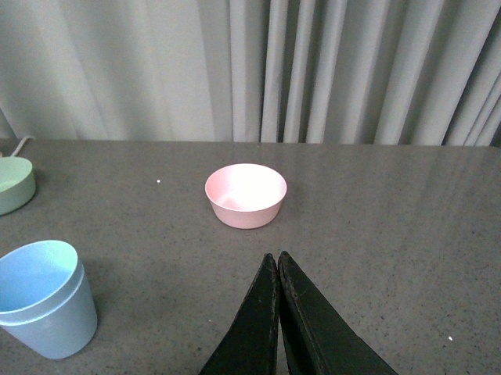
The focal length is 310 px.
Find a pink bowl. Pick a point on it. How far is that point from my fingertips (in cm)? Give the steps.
Where the fingertips would meet: at (275, 260), depth ≈ 10.0 cm
Pink bowl: at (246, 193), depth ≈ 51.4 cm
Ahead = object depth - fingertip depth = 51.4 - 10.0 = 41.4 cm
Right of the fingertips ≈ -1.5 cm
Down from the fingertips ≈ -1.9 cm
Total distance = sqrt(ahead^2 + right^2 + down^2) = sqrt(41.4^2 + (-1.5)^2 + (-1.9)^2) = 41.5 cm
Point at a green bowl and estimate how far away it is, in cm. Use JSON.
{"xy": [16, 169], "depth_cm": 54.1}
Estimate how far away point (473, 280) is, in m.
0.38
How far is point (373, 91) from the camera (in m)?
0.63
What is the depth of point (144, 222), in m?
0.47
